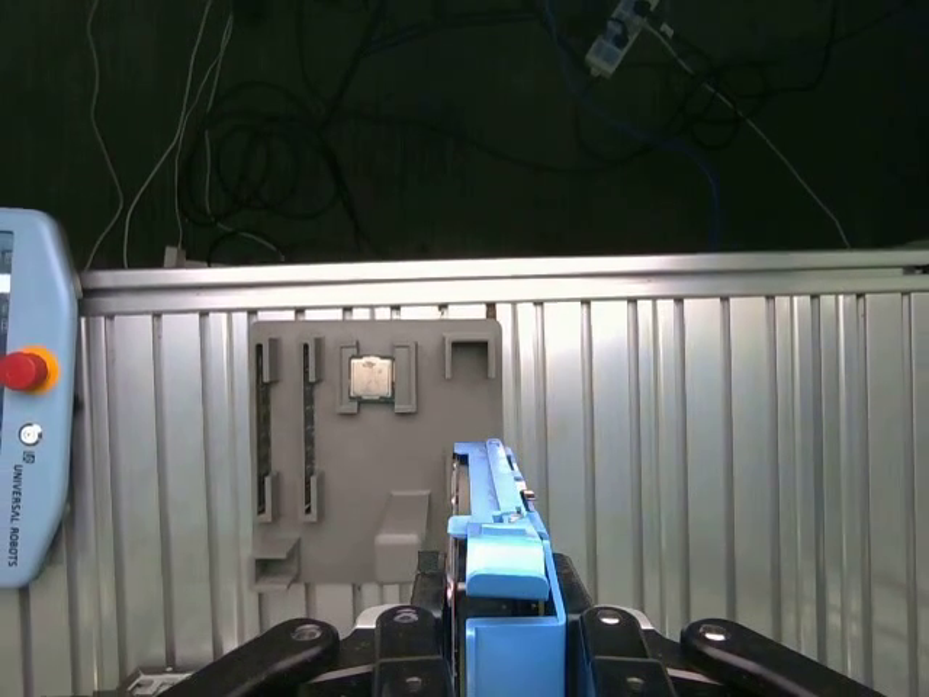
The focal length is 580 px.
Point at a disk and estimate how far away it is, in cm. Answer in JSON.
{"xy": [500, 558], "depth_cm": 12.3}
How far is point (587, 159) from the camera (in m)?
1.32
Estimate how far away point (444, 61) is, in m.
1.30
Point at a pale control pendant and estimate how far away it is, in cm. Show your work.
Location: (31, 478)
Edge pixels: (39, 212), (39, 569)
Apparent span = 569 - 212 = 357 px
True span ≈ 27.9 cm
Distance = focal length × true span / apparent span = 580 × 27.9 / 357 = 45.3 cm
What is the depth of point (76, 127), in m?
1.31
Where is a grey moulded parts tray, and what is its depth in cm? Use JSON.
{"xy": [434, 437], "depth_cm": 47.4}
